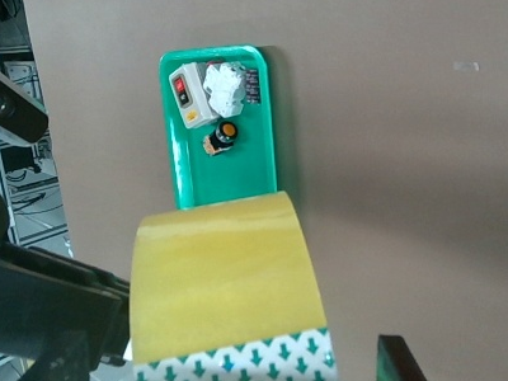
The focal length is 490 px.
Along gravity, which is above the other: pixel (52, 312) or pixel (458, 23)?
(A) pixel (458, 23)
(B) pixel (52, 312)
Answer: B
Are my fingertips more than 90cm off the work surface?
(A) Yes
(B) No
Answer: B
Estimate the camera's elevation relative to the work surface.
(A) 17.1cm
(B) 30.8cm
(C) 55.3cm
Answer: C
